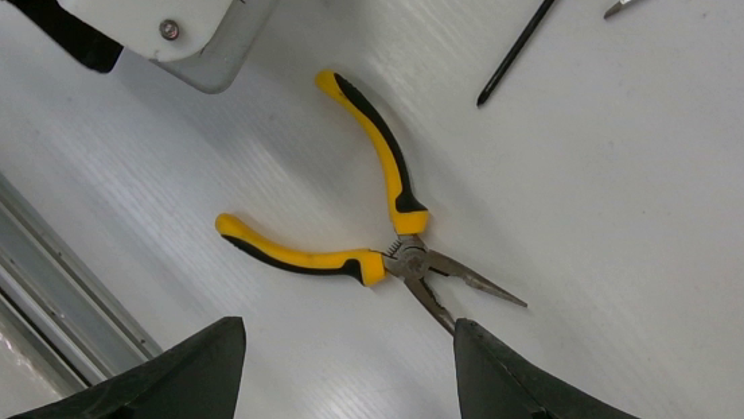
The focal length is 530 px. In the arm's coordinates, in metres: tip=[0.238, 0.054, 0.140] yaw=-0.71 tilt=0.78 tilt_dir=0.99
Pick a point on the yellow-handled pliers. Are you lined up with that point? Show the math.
Yellow-handled pliers: at (412, 260)
Going straight down, the gripper lands at: (383, 280)
Error right in the image ≈ 0.014 m
Error up in the image ≈ 0.010 m
Image right, in the arm's axes = (cos(yaw), sin(yaw)) = (cos(-0.71), sin(-0.71)) = (0.758, -0.652)
Image up, in the arm's axes = (-sin(yaw), cos(yaw)) = (0.652, 0.758)
Move = error right * image right + error up * image up = 0.014 * (0.758, -0.652) + 0.010 * (0.652, 0.758) = (0.017, -0.002) m
Target = tip + move = (0.238, 0.054) + (0.017, -0.002) = (0.255, 0.052) m
Length of the move = sqrt(0.017^2 + (-0.002)^2) = 0.017 m
Lined up (within 0.02 m)? 0.017 < 0.02, so yes
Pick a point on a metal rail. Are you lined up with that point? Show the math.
Metal rail: at (46, 228)
Going straight down, the gripper lands at: (383, 280)
Error right in the image ≈ -0.194 m
Error up in the image ≈ 0.023 m
Image right, in the arm's axes = (cos(yaw), sin(yaw)) = (cos(-0.71), sin(-0.71)) = (0.758, -0.652)
Image up, in the arm's axes = (-sin(yaw), cos(yaw)) = (0.652, 0.758)
Move = error right * image right + error up * image up = -0.194 * (0.758, -0.652) + 0.023 * (0.652, 0.758) = (-0.132, 0.144) m
Target = tip + move = (0.238, 0.054) + (-0.132, 0.144) = (0.106, 0.198) m
Length of the move = sqrt((-0.132)^2 + 0.144^2) = 0.195 m
Lined up (within 0.02 m)? 0.195 >= 0.02, so no
